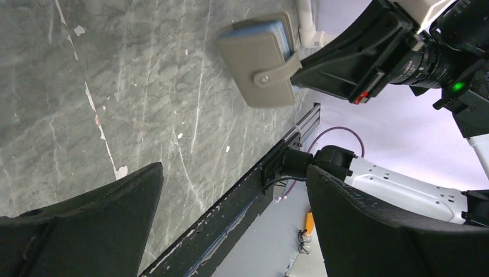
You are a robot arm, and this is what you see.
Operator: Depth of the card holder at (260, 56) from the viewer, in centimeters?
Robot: I'd estimate 25.4 cm.
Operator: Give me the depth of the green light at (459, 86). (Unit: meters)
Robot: Roughly 0.288 m from the viewpoint.
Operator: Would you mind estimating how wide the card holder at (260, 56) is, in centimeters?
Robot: About 7.6 cm.
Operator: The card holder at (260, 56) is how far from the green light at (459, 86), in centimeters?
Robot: Somewhere around 23.9 cm.
